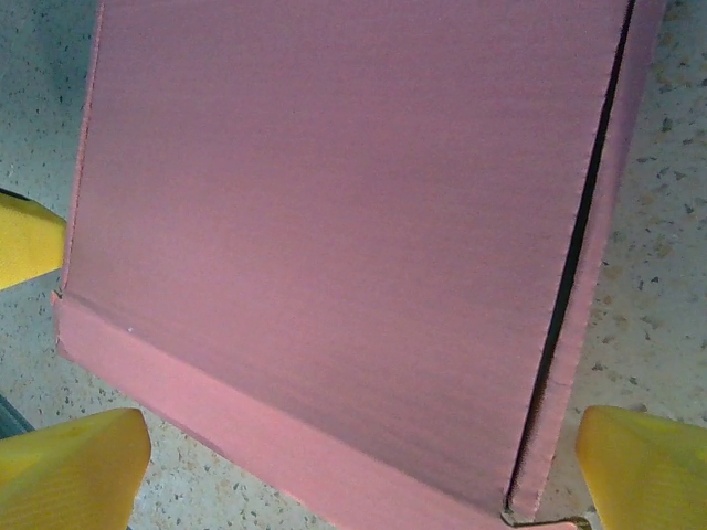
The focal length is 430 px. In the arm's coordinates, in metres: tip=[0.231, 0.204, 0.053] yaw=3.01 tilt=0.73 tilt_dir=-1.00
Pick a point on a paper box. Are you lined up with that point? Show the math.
Paper box: pixel (339, 220)
Where the gripper would land if it went straight down: (392, 413)
Offset right in the picture ≈ -0.014 m
Offset up in the picture ≈ 0.050 m
Picture right, in the arm's axes = (cos(yaw), sin(yaw)) = (cos(3.01), sin(3.01)) = (-0.991, 0.131)
Picture up, in the arm's axes = (-sin(yaw), cos(yaw)) = (-0.131, -0.991)
Move = offset right × picture right + offset up × picture up = -0.014 × (-0.991, 0.131) + 0.050 × (-0.131, -0.991) = (0.007, -0.051) m
Goal = tip + move = (0.231, 0.204) + (0.007, -0.051) = (0.238, 0.153) m
Distance to move = √(0.007² + (-0.051)²) = 0.051 m
Lined up (within 0.02 m)? 0.051 ≥ 0.02, so no
